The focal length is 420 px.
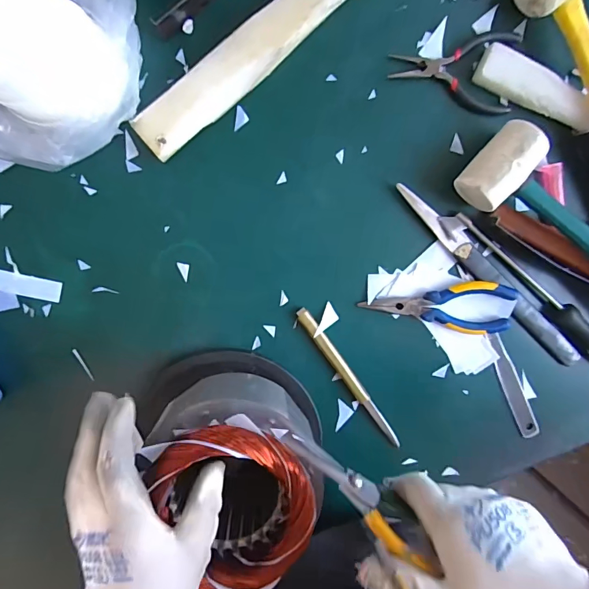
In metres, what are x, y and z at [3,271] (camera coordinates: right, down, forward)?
(-0.284, -0.023, 0.409)

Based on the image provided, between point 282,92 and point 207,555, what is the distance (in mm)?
392

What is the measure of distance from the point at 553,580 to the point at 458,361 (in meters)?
0.23

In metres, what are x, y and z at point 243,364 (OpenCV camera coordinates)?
(-0.052, 0.072, 0.428)

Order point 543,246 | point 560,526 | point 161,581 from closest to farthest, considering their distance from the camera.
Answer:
1. point 161,581
2. point 543,246
3. point 560,526

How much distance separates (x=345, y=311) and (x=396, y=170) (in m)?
0.15

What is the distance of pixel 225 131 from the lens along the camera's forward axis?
0.40 metres

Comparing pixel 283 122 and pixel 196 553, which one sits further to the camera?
pixel 283 122

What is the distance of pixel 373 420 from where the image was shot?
454mm

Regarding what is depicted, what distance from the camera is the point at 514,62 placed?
39.3 centimetres

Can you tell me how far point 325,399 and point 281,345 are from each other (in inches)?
3.03

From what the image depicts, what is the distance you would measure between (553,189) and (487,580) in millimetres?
358

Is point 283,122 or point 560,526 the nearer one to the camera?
point 283,122

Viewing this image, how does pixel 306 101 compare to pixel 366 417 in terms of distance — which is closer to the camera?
pixel 306 101

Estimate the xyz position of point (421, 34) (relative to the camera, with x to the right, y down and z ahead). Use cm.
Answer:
(12.2, -24.9, 40.3)

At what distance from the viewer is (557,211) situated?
15.65 inches

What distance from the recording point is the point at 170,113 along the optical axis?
14.69 inches

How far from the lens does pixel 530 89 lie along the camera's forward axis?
39.8 cm

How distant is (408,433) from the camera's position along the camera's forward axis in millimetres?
462

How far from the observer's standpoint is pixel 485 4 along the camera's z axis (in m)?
0.40

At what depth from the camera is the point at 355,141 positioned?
1.357 feet

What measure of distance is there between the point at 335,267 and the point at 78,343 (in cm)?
27.4

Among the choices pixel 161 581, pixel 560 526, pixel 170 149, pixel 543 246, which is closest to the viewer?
pixel 161 581
